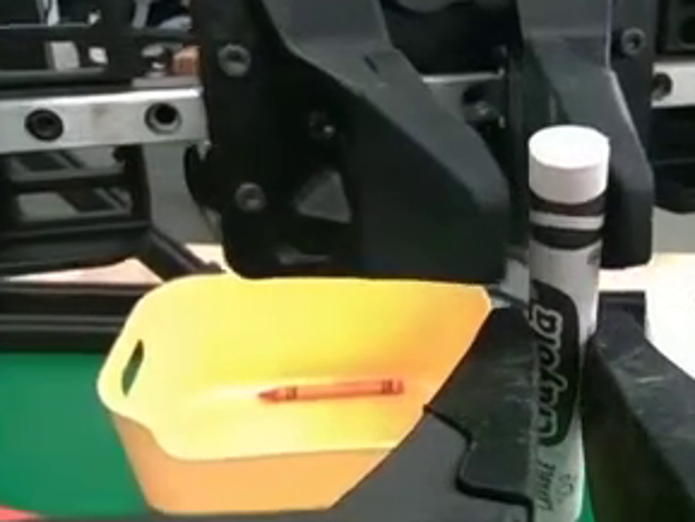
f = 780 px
Would you say the white crayon at (x=559, y=376) lies more than 4.4 cm from where the camera is? Format: JSON
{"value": true}
How far away does the orange tray at (x=296, y=376) sit from the point where this was shot (centimeters)? Format: JSON
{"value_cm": 53.3}
Of the spot at (x=169, y=289) and the spot at (x=667, y=448), which has the smaller depth? Format: JSON
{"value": "spot at (x=667, y=448)"}
Which is closer to the camera if you compare the spot at (x=128, y=270) and the spot at (x=193, y=126)? Format: JSON
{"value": "spot at (x=193, y=126)"}
distance camera the spot at (x=126, y=15)
[centimeters] Format: JSON
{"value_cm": 15.8}
Give an estimate of the distance between the orange tray at (x=296, y=376) and the white crayon at (x=559, y=376). [centimeters] Format: JSON
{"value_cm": 44.5}
From the camera, how far is the spot at (x=46, y=436) (centimeters)? Format: JSON
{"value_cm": 51.0}
